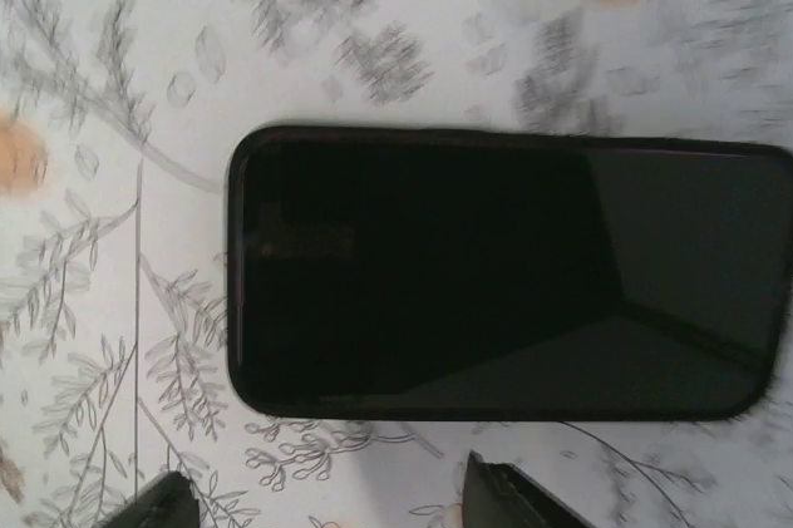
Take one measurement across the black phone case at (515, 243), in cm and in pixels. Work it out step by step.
True size ≈ 7.8 cm
Edges: (511, 421), (519, 133)
Apparent size = √((519 − 511)² + (421 − 133)²) = 288 px
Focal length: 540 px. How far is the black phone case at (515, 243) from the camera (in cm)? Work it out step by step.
Distance = focal length × true size ÷ apparent size = 540 × 7.8 ÷ 288 = 14.6 cm
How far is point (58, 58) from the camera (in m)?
0.132
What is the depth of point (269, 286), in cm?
13.9
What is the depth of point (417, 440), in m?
0.159
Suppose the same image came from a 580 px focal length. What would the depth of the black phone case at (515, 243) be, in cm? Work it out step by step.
Distance = focal length × true size ÷ apparent size = 580 × 7.8 ÷ 288 = 15.7 cm
